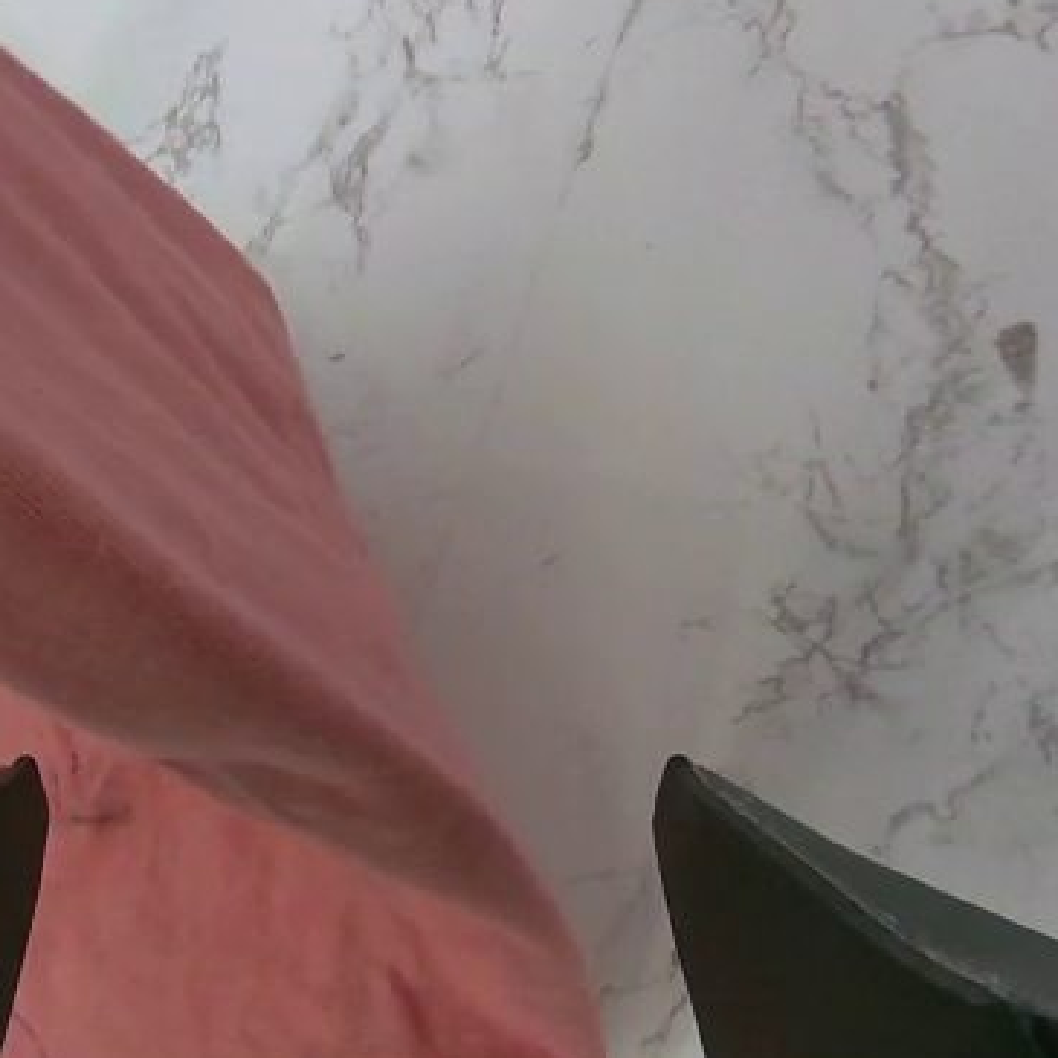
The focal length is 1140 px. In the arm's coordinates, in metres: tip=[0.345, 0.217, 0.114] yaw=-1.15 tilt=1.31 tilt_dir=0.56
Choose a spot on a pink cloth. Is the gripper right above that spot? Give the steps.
Pink cloth: pixel (256, 989)
Going straight down, the gripper lands at: (592, 910)
Error right in the image ≈ -0.076 m
Error up in the image ≈ -0.011 m
Image right, in the arm's axes = (cos(yaw), sin(yaw)) = (cos(-1.15), sin(-1.15)) = (0.408, -0.913)
Image up, in the arm's axes = (-sin(yaw), cos(yaw)) = (0.913, 0.408)
Move = error right × image right + error up × image up = -0.076 × (0.408, -0.913) + (-0.011) × (0.913, 0.408) = (-0.041, 0.065) m
Goal = tip + move = (0.345, 0.217) + (-0.041, 0.065) = (0.304, 0.282) m
Distance to move = √((-0.041)² + 0.065²) = 0.077 m
Lined up (within 0.02 m)? 0.077 ≥ 0.02, so no
